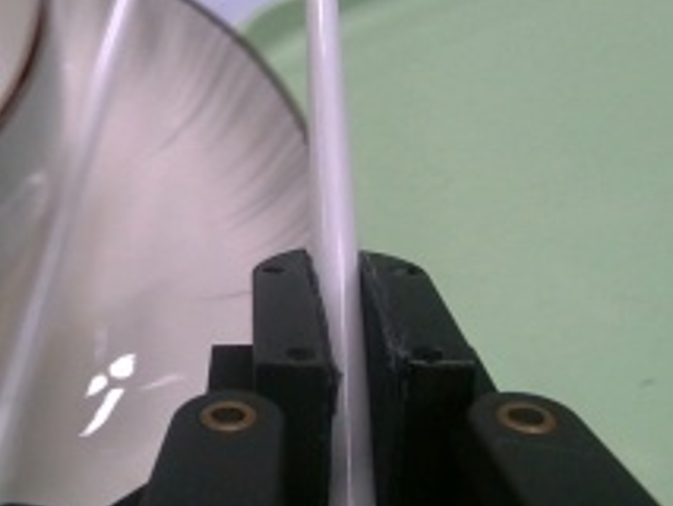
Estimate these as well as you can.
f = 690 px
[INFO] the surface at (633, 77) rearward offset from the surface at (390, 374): 0.15 m
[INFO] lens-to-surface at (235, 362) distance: 0.09 m
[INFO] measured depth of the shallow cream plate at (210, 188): 0.17 m
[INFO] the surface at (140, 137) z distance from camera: 0.17 m
